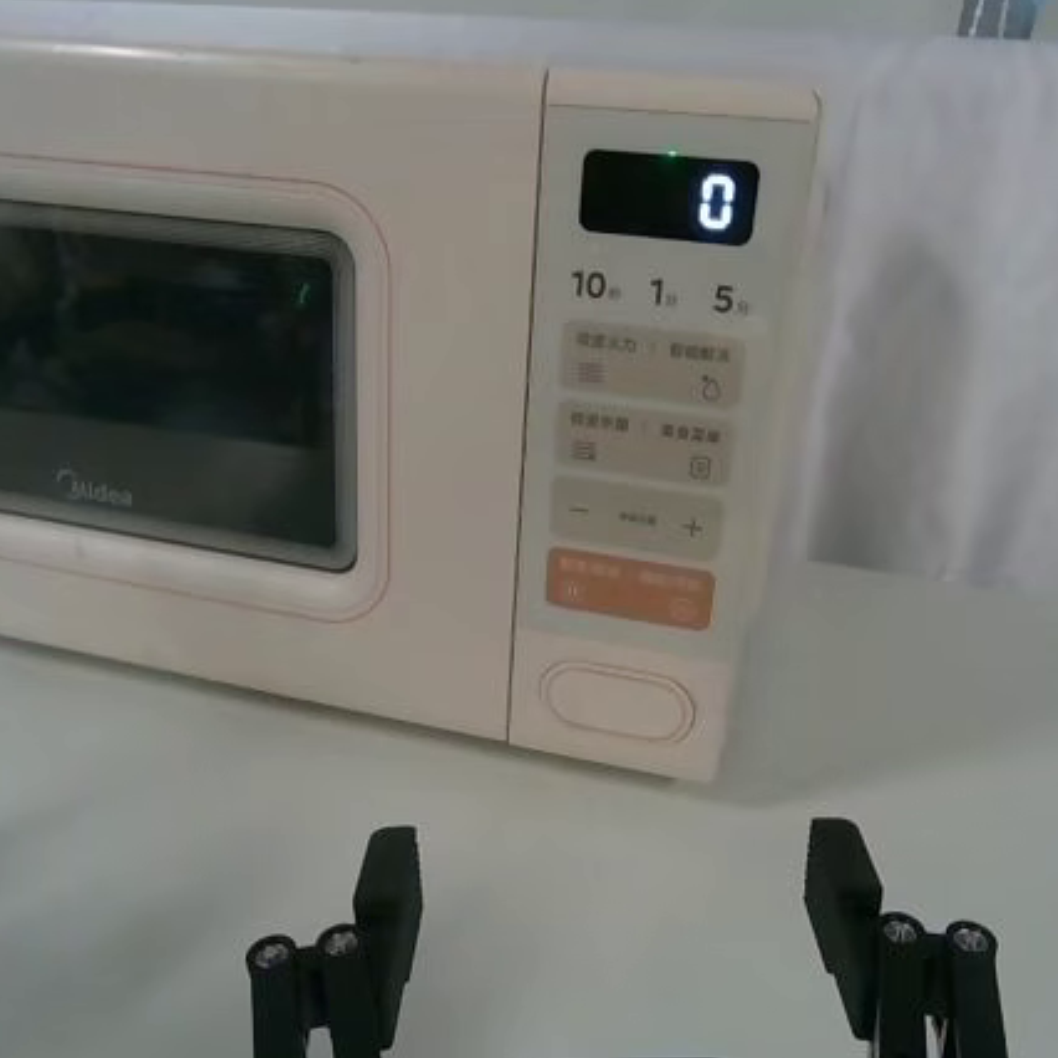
Estimate depth: the microwave door at pixel (x=145, y=125). Answer: About 0.324m.
How long is the button at pixel (x=617, y=701), measured along its longest visible side? Answer: About 0.057m.
